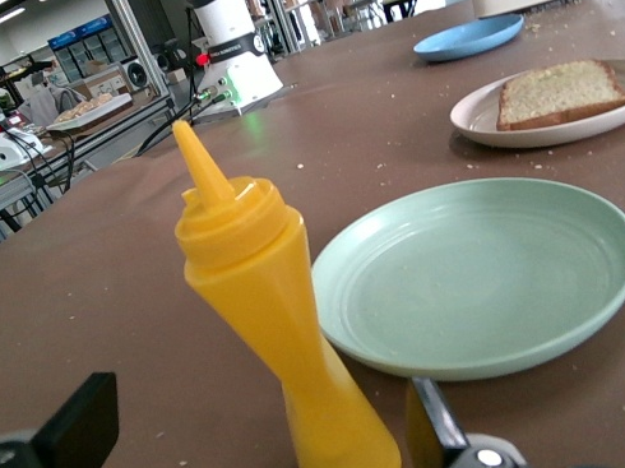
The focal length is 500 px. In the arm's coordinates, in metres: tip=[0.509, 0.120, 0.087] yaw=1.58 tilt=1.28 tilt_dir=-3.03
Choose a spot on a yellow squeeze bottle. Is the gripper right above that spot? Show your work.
Yellow squeeze bottle: pixel (242, 241)
Spot straight below the gripper: (266, 385)
Gap right in the image: about 0.014 m, ignoring height (the point only appears left of the landing spot because of the viewpoint)
Gap up in the image: about -0.002 m
Image right, in the arm's axes = (cos(yaw), sin(yaw)) = (cos(1.58), sin(1.58)) = (-0.009, 1.000)
Image up, in the arm's axes = (-sin(yaw), cos(yaw)) = (-1.000, -0.009)
Move = gap right * image right + gap up * image up = 0.014 * (-0.009, 1.000) + (-0.002) * (-1.000, -0.009) = (0.002, 0.014) m
New position = tip + move = (0.509, 0.120) + (0.002, 0.014) = (0.511, 0.134) m
Distance to move = sqrt(0.002^2 + 0.014^2) = 0.014 m
Lined up (within 0.02 m)? 0.014 < 0.02, so yes
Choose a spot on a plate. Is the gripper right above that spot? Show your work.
Plate: pixel (470, 279)
Spot straight below the gripper: (266, 385)
Gap right in the image: about 0.098 m
Gap up in the image: about 0.144 m
Image right, in the arm's axes = (cos(yaw), sin(yaw)) = (cos(1.58), sin(1.58)) = (-0.009, 1.000)
Image up, in the arm's axes = (-sin(yaw), cos(yaw)) = (-1.000, -0.009)
Move = gap right * image right + gap up * image up = 0.098 * (-0.009, 1.000) + 0.144 * (-1.000, -0.009) = (-0.145, 0.097) m
New position = tip + move = (0.509, 0.120) + (-0.145, 0.097) = (0.364, 0.217) m
Distance to move = sqrt((-0.145)^2 + 0.097^2) = 0.174 m
Lined up (within 0.02 m)? 0.174 >= 0.02, so no
